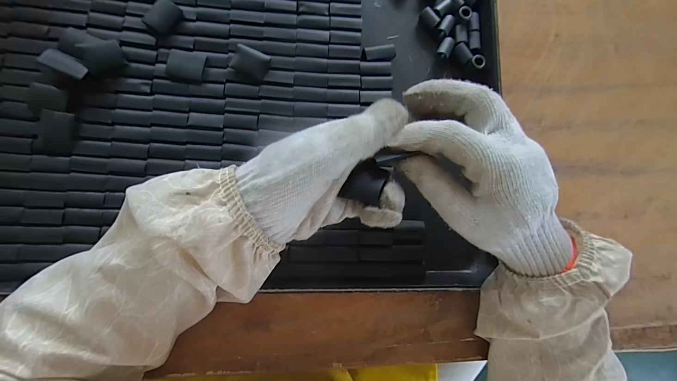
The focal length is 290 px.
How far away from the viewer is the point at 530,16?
329mm

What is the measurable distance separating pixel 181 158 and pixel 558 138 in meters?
0.384

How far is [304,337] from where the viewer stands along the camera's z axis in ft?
0.877

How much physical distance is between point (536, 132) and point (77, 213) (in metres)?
0.450

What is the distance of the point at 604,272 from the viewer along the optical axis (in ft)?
0.629

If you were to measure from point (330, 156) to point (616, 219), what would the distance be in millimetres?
337

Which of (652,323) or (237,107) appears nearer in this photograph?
(237,107)

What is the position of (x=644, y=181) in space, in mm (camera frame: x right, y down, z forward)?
(332, -10, 313)

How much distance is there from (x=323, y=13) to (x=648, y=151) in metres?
0.385

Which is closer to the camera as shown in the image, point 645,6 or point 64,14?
point 64,14

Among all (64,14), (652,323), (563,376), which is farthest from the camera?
(652,323)

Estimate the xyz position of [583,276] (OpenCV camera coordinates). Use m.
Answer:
(0.165, 0.058, 0.195)

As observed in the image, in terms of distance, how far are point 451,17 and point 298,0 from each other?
0.158m

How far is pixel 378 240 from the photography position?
266 millimetres

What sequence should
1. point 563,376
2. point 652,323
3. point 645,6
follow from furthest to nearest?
point 645,6
point 652,323
point 563,376

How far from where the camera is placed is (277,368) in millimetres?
272

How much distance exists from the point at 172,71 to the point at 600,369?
443 millimetres

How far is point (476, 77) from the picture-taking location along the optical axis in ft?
1.003

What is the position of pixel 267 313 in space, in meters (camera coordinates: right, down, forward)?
(-0.065, 0.113, 0.266)

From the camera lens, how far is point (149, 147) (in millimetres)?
257

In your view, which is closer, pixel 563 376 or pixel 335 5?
pixel 563 376

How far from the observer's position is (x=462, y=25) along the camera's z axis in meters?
0.305

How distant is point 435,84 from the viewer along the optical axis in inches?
8.09
